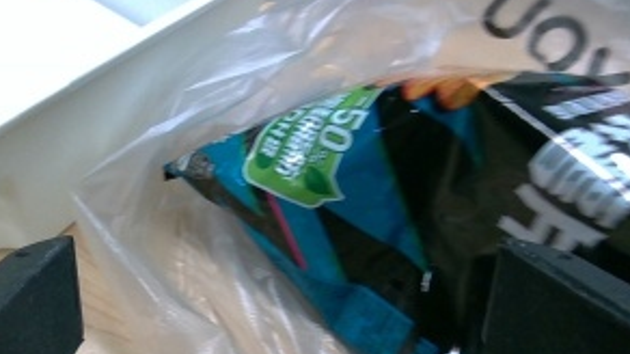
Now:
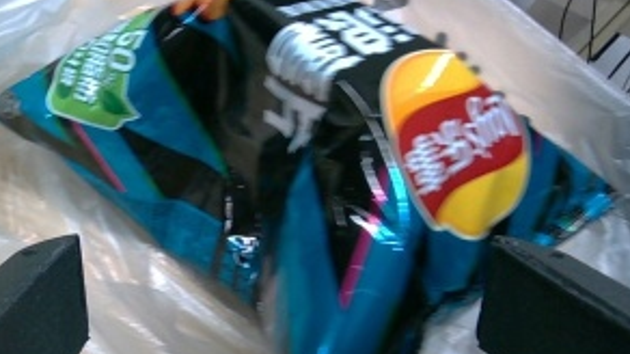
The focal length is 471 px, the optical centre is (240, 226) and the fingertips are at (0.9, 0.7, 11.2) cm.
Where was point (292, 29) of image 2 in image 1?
[570, 137]
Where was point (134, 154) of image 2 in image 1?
[327, 234]
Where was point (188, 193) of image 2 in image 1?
[376, 281]
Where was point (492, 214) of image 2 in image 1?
out of view
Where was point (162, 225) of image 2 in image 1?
[337, 308]
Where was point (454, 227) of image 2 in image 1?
out of view
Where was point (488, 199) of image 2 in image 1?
out of view
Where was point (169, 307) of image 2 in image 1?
out of view
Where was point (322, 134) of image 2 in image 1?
[601, 263]
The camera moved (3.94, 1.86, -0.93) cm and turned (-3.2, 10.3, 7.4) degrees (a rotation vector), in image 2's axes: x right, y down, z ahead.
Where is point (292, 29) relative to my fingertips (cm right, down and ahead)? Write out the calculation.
Match in image 1: (570, 137)
Lens distortion: small
Without the rotation = (570, 137) rotated by (3.2, -10.3, -7.4) degrees = (446, 86)
Parallax in x = 446 - 292 = 154 px
Pixels from centre = 446 - 240 = 206 px
Depth = (focal length * move right - pixels from centre * move ahead) / parallax = (471 * 3.94 - 206 * (-0.93)) / 154 = (1855.74 - (-191.58)) / 154 = 2047.32 / 154 = 13.3 cm
Right of the camera = (x - centre x) * depth / focal length = (292 - 240) * 13.3 / 471 = 1.5 cm
Down from the camera = (y - centre y) * depth / focal length = (29 - 226) * 13.3 / 471 = -5.6 cm
From the fingertips = (right, down, depth) - fingertips = (1.5, -5.6, 13.3) - (0.9, 0.7, 11.2) = (0.6, -6.3, 2.1) cm
Would the fingertips close on that exact spot? no
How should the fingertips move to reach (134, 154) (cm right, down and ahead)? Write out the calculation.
Match in image 1: (327, 234)
Lens distortion: small
Without the rotation = (327, 234) rotated by (3.2, -10.3, -7.4) degrees = (240, 202)
Parallax in x = 240 - 134 = 106 px
Pixels from centre = 240 - 240 = 0 px
Depth = (focal length * move right - pixels from centre * move ahead) / parallax = (471 * 3.94 - 0 * (-0.93)) / 106 = (1855.74 - 0) / 106 = 1855.74 / 106 = 17.5 cm
Right of the camera = (x - centre x) * depth / focal length = (134 - 240) * 17.5 / 471 = -3.9 cm
Down from the camera = (y - centre y) * depth / focal length = (154 - 226) * 17.5 / 471 = -2.7 cm
From the fingertips = (right, down, depth) - fingertips = (-3.9, -2.7, 17.5) - (0.9, 0.7, 11.2) = (-4.8, -3.4, 6.3) cm
Would the fingertips close on that exact spot? no
